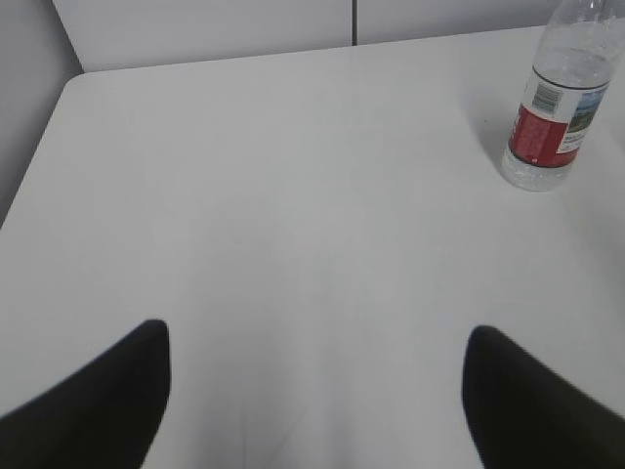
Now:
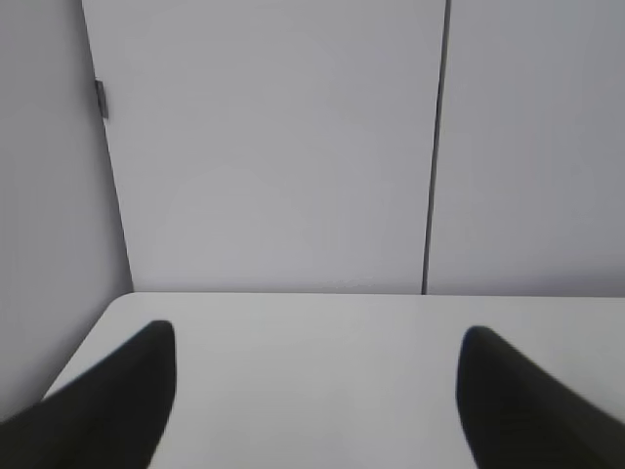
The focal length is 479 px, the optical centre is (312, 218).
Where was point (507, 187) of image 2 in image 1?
out of view
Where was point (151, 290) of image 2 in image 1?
[101, 69]
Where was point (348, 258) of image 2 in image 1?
[281, 16]
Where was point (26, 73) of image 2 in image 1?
out of view
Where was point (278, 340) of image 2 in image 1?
[227, 96]
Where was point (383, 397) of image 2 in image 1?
[318, 126]
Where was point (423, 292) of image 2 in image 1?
[354, 43]
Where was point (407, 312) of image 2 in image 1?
[340, 61]
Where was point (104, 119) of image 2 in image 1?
out of view
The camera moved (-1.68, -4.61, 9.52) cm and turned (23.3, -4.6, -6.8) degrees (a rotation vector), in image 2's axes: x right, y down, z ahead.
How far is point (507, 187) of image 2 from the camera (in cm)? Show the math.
Same point in image 1: out of view, so can't triangulate
Depth by eye ≈ 59.3 cm
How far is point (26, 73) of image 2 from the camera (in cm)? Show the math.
Same point in image 1: out of view, so can't triangulate
Depth by eye ≈ 46.2 cm
